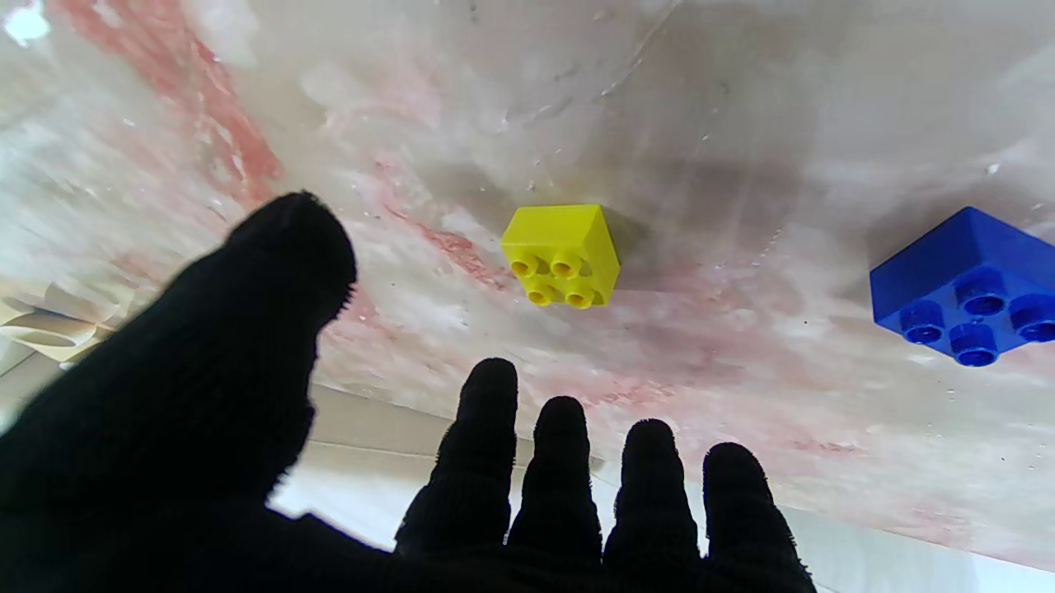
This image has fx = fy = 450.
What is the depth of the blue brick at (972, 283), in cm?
11.8
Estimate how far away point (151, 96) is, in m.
0.183
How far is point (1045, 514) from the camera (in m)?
0.220
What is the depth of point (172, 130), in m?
0.197
